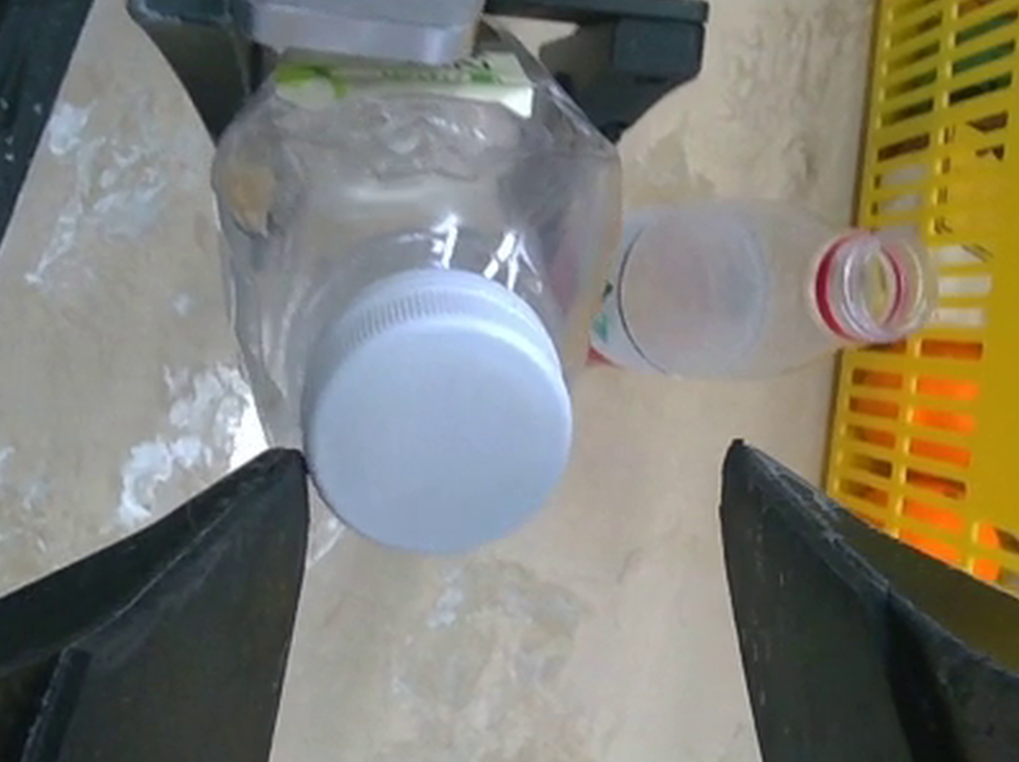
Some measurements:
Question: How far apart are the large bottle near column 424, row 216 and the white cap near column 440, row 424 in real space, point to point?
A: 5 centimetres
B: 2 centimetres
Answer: A

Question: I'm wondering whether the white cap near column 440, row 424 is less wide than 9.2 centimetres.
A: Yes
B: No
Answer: A

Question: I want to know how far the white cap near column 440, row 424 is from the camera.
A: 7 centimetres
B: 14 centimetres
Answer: B

